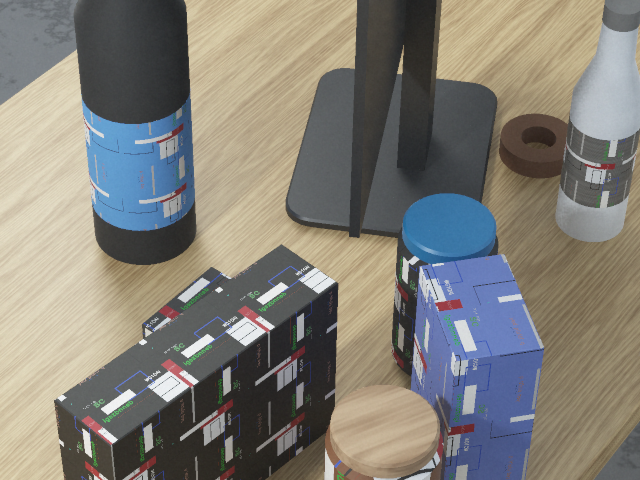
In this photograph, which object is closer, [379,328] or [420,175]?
[379,328]

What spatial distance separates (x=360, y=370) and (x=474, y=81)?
394mm

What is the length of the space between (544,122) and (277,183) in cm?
25.3

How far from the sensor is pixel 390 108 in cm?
167.0

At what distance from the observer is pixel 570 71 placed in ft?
5.68

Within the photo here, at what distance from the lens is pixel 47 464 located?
4.482 ft

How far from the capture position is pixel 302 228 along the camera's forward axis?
1.56m

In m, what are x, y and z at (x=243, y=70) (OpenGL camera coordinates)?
(-0.073, 0.163, -1.725)

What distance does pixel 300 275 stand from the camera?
1295mm

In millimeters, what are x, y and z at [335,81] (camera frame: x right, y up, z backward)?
(15, 150, -1698)

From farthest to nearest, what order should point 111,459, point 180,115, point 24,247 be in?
point 24,247
point 180,115
point 111,459

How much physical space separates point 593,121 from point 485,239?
7.35 inches

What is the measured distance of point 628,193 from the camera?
1540 millimetres

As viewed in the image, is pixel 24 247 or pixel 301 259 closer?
pixel 301 259

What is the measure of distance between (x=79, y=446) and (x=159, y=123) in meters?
0.32

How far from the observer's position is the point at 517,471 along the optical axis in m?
1.34

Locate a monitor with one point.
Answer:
[409, 149]

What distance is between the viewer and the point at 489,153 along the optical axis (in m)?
1.63
